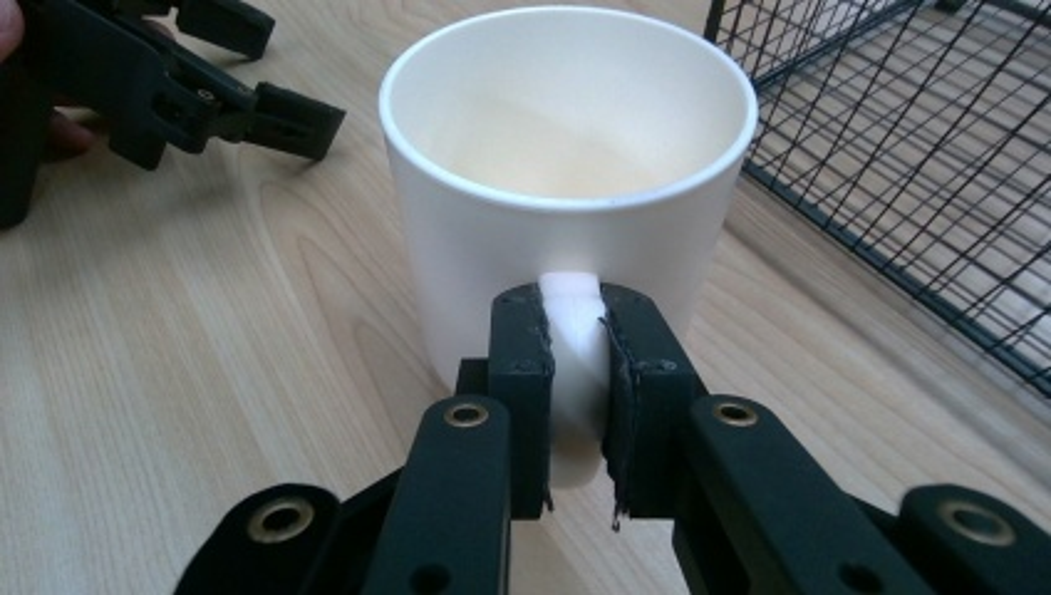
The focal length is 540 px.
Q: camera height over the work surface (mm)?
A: about 168 millimeters
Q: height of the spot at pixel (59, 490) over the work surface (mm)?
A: about 0 millimeters
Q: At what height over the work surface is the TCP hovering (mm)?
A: about 69 millimeters
